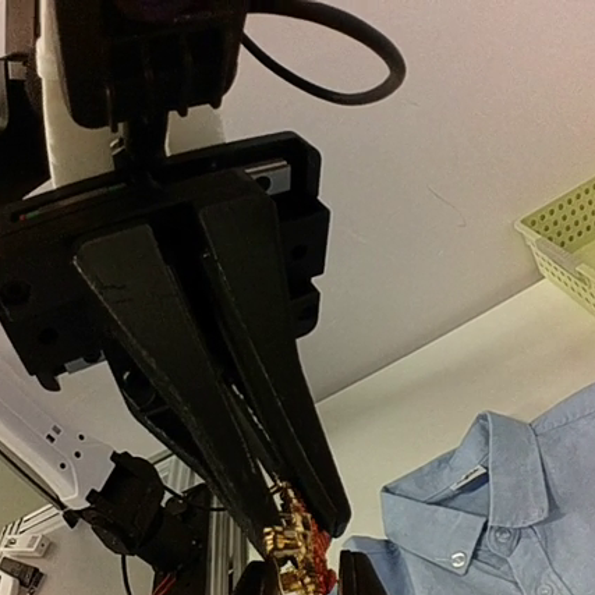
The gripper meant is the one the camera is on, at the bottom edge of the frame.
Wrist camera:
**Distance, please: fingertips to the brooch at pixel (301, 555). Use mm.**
Approximately 19 mm.

